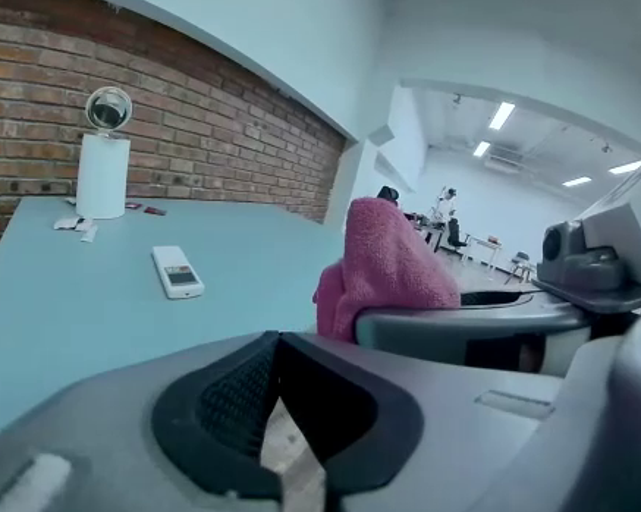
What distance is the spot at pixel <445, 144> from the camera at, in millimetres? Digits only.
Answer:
5000
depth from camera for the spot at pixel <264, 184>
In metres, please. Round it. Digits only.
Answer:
1.23
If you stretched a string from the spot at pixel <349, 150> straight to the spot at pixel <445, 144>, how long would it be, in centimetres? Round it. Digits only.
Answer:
466
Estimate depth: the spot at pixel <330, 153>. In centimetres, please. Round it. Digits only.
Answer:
175
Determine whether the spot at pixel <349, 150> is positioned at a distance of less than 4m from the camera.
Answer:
Yes.
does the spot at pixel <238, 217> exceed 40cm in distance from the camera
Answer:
Yes.
